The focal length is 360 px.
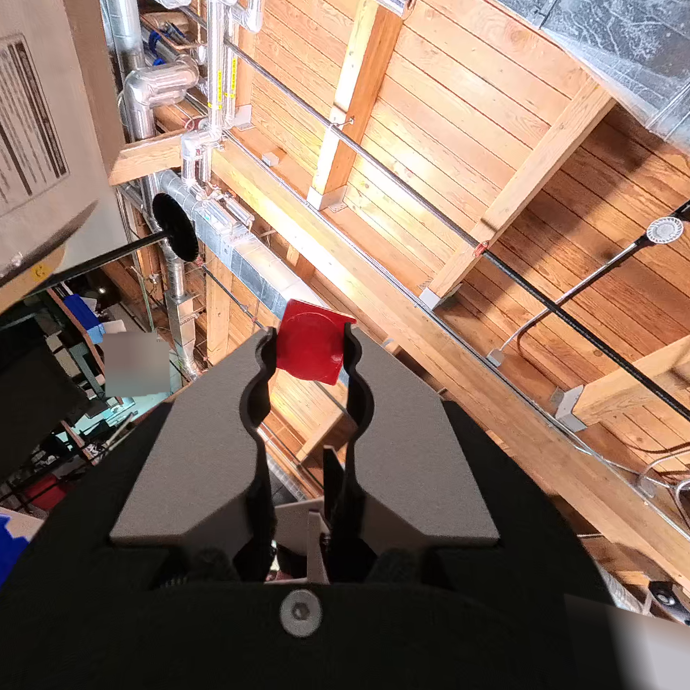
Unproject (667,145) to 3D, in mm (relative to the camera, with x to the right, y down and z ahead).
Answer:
(1478, -913, 1877)

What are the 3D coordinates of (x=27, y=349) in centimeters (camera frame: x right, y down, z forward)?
(-79.6, 1.2, 82.9)

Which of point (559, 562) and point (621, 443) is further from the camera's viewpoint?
point (621, 443)

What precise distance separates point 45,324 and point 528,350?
11.734 ft

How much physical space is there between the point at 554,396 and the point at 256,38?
3.59 metres

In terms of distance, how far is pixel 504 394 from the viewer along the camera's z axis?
265.6cm

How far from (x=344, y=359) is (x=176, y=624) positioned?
0.09 metres

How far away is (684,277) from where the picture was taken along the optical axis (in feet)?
6.88

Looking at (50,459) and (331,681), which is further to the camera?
(50,459)

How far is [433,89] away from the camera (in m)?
2.35

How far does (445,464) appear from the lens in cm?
7.8

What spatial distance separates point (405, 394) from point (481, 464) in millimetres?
26

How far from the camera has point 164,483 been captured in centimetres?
6.9

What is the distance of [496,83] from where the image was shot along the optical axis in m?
2.15

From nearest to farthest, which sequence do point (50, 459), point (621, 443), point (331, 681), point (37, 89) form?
point (331, 681)
point (37, 89)
point (621, 443)
point (50, 459)

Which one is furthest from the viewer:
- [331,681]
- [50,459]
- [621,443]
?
[50,459]

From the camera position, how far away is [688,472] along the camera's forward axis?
2.61 m

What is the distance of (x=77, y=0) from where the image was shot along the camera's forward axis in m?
0.36

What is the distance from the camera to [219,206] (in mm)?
3048

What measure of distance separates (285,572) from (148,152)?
3469mm

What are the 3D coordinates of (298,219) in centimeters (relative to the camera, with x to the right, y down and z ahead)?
(-39.6, -99.4, 293.1)
